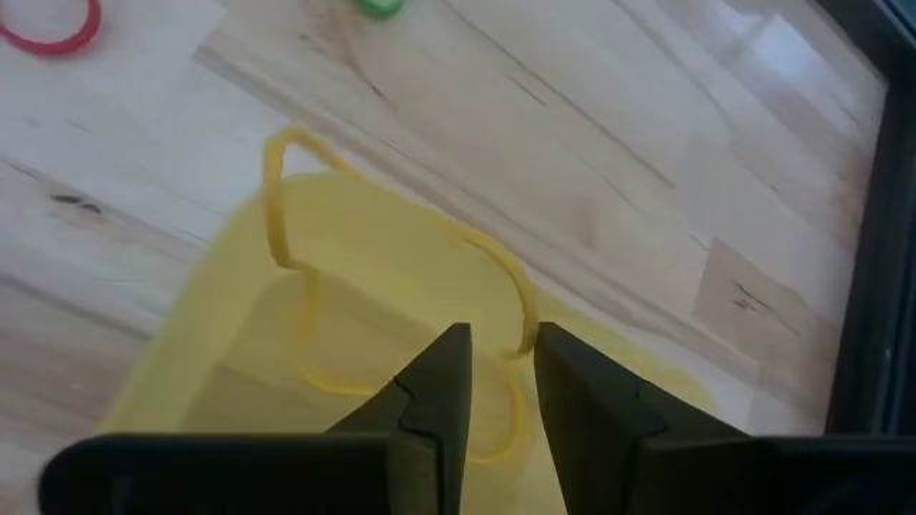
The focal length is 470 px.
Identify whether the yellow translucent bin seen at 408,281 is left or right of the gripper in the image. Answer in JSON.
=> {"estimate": "left"}
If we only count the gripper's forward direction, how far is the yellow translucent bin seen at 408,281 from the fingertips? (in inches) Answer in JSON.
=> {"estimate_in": 2.0}
